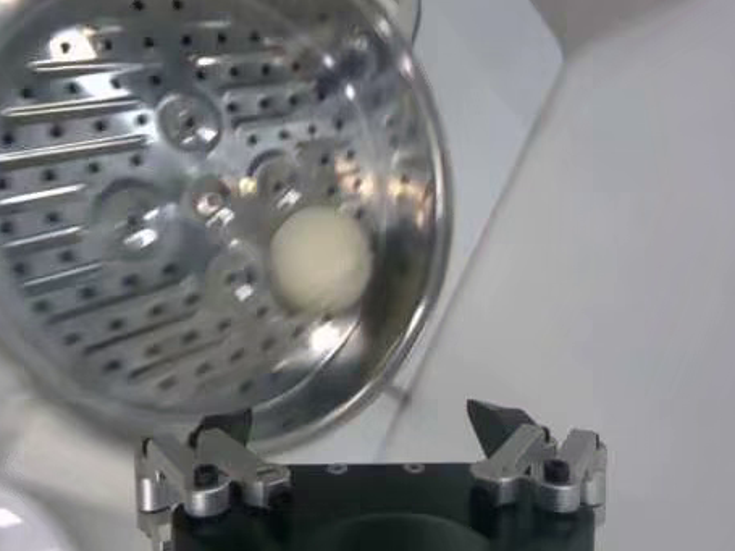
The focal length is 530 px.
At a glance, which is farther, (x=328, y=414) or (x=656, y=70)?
(x=656, y=70)

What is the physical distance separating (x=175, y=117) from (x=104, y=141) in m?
0.05

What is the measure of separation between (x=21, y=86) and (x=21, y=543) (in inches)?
13.06

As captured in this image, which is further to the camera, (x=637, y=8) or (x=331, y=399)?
(x=637, y=8)

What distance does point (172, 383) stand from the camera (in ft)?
1.09

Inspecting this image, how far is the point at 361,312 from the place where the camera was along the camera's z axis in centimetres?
38.3

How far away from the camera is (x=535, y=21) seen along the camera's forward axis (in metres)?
0.77

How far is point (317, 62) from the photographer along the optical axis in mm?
386

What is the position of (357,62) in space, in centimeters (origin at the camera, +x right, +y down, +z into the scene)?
(-0.7, -14.8, 37.4)

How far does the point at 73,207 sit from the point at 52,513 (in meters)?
0.27

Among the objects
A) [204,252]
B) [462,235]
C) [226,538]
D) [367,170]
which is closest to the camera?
[226,538]

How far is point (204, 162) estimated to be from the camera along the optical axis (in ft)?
1.15

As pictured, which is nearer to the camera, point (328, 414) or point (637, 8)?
point (328, 414)

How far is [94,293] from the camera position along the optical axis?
0.31m

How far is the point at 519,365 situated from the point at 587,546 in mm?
437

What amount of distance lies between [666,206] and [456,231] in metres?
0.23

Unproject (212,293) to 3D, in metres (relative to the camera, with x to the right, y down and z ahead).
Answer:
(-0.104, 0.012, 0.351)

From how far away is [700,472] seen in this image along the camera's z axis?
40.7cm

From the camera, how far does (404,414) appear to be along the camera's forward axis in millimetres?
613

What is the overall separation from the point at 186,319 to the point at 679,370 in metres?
0.40

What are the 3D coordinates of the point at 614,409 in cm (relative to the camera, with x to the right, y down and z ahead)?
(21.7, 11.8, 47.6)

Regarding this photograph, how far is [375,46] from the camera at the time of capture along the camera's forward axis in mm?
357

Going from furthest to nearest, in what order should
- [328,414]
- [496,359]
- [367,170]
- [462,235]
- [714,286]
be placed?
[462,235]
[496,359]
[714,286]
[367,170]
[328,414]
